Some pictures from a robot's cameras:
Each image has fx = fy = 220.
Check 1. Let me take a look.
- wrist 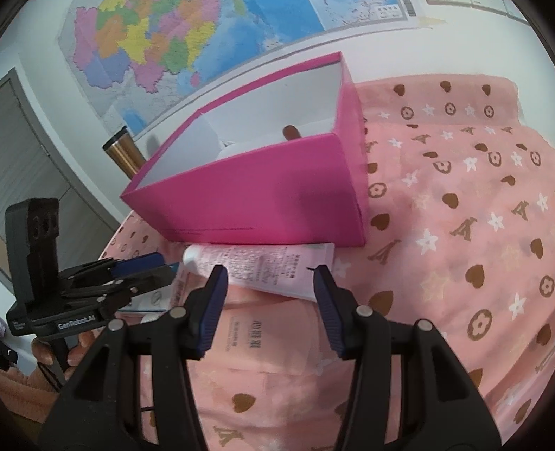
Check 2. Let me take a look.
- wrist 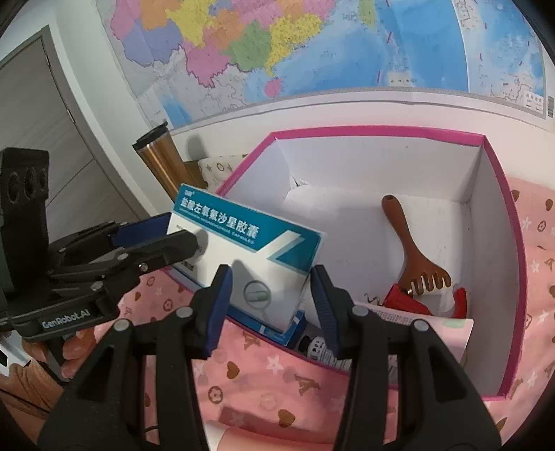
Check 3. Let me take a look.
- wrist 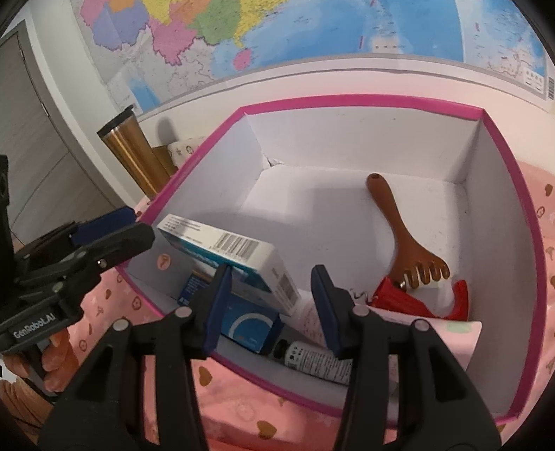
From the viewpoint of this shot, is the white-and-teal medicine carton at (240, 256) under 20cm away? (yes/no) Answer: Yes.
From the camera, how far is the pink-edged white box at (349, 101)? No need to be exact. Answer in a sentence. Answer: From the viewpoint of this photo, the pink-edged white box at (349, 101) is 19cm away.
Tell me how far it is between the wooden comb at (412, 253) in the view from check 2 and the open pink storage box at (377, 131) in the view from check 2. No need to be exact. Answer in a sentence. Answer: The actual distance between the wooden comb at (412, 253) in the view from check 2 and the open pink storage box at (377, 131) in the view from check 2 is close to 14cm.
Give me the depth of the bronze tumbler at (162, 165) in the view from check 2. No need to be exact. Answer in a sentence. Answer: The bronze tumbler at (162, 165) in the view from check 2 is at a depth of 38cm.
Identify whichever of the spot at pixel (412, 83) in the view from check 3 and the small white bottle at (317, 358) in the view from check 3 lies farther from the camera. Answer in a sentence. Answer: Given the spot at pixel (412, 83) in the view from check 3 and the small white bottle at (317, 358) in the view from check 3, the farther one from the lens is the spot at pixel (412, 83) in the view from check 3.
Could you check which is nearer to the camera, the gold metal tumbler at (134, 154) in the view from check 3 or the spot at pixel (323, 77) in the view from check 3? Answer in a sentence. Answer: In the comparison between the gold metal tumbler at (134, 154) in the view from check 3 and the spot at pixel (323, 77) in the view from check 3, the closer to the camera is the spot at pixel (323, 77) in the view from check 3.
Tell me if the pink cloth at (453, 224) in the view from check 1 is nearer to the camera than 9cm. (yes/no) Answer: No.
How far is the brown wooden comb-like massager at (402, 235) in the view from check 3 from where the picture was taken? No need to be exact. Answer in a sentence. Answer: Measured from the camera, the brown wooden comb-like massager at (402, 235) in the view from check 3 is 18cm away.
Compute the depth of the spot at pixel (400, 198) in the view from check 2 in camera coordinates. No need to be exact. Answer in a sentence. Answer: Judging by eye, the spot at pixel (400, 198) in the view from check 2 is 26cm from the camera.
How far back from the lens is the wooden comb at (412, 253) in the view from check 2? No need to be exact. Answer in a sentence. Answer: The camera sees the wooden comb at (412, 253) in the view from check 2 at a depth of 20cm.
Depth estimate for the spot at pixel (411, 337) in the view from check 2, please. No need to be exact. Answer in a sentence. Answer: The distance from the camera to the spot at pixel (411, 337) in the view from check 2 is 6cm.
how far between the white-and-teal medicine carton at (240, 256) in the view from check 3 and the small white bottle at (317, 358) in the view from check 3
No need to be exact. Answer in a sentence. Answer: The distance of the white-and-teal medicine carton at (240, 256) in the view from check 3 from the small white bottle at (317, 358) in the view from check 3 is about 10cm.
